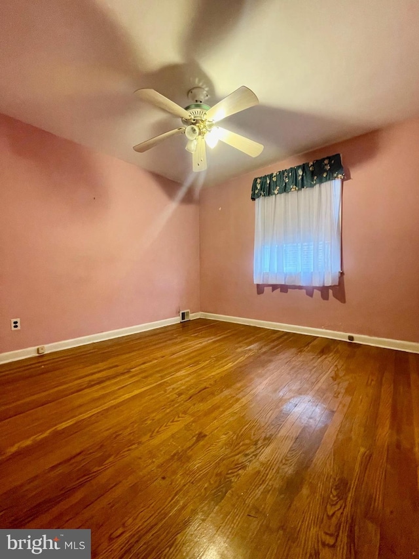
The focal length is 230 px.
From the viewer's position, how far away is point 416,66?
1.67 meters

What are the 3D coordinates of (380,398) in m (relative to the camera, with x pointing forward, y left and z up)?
(1.51, -1.11, -0.77)

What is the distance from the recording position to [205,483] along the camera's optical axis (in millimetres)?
913

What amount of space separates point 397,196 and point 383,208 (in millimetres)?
155

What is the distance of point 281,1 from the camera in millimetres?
1268

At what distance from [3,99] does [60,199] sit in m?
0.87

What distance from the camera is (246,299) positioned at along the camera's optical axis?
3.61 meters

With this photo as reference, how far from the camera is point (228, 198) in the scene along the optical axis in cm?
378

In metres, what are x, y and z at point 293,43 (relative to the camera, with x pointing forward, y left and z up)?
(1.50, -0.54, 1.52)

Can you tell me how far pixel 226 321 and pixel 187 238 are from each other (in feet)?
5.07

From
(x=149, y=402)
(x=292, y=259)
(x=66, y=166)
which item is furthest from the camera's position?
(x=292, y=259)

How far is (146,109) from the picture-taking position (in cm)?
204

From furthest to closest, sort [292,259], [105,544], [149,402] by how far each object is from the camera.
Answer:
1. [292,259]
2. [149,402]
3. [105,544]

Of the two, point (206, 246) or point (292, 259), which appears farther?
point (206, 246)

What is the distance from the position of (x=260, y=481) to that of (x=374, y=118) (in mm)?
3069

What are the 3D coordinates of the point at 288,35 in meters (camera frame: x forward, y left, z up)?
(1.45, -0.49, 1.52)

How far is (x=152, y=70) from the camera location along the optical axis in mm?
1673

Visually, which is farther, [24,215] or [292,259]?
[292,259]

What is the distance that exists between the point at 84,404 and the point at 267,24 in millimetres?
2568

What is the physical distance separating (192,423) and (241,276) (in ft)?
8.52

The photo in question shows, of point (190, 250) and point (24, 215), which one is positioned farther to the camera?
point (190, 250)

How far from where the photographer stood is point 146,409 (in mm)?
1421

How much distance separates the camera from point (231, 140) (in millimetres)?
2061
